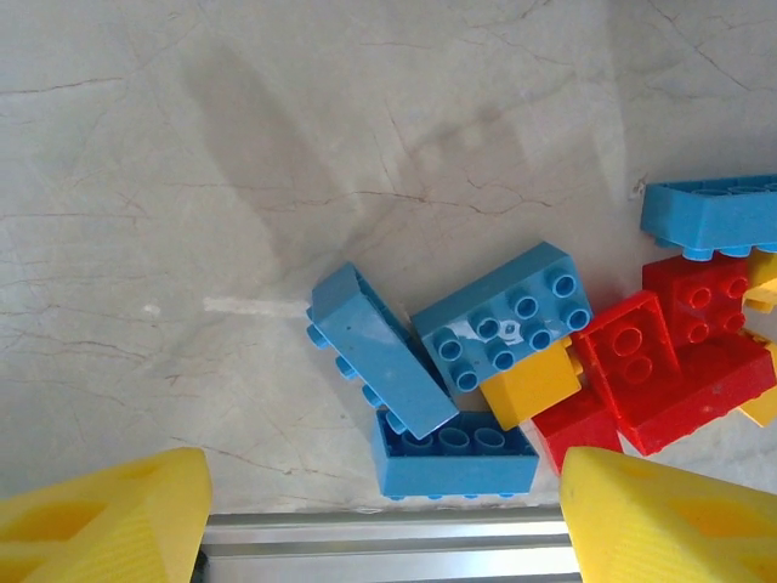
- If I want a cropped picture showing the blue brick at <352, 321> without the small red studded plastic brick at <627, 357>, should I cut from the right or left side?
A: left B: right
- B
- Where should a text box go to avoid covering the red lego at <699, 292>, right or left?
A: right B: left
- B
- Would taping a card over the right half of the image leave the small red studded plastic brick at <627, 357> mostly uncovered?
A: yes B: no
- B
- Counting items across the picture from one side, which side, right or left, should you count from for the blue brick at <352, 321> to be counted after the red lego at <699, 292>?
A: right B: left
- A
